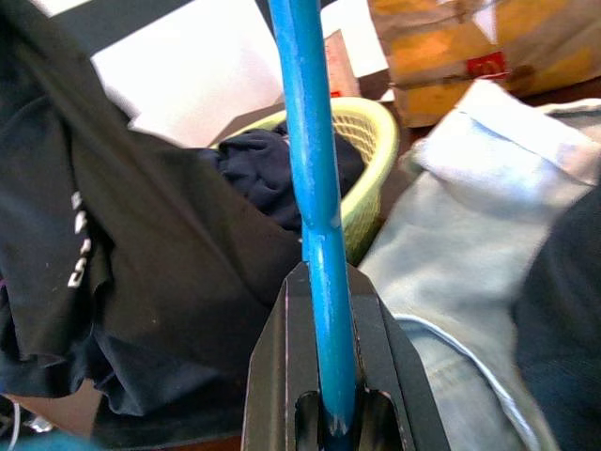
Prompt: How far does the point at <300, 428> lie from the point of view of this shot? Round it.
Response: 0.06 meters

Prompt: How far does the point at <528, 89> lie from the point of view of this shot? Round it.
Response: 0.38 meters

Prompt: How far does the point at <289, 130> lie from the point of view of this shot? Round it.
Response: 0.06 meters

Prompt: How far does the point at <411, 156> lie from the point of view of this shot? Round it.
Response: 0.31 meters

